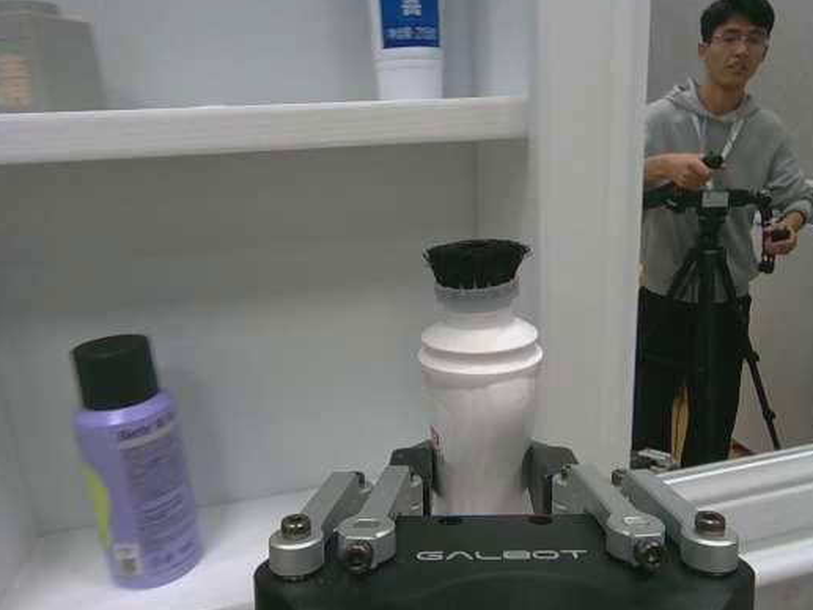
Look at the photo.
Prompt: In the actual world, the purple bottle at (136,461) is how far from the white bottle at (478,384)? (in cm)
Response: About 18.6 cm, straight-line.

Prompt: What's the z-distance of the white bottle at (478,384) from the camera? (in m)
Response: Estimated at 0.190 m.

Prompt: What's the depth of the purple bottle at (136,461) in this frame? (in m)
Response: About 0.285 m.

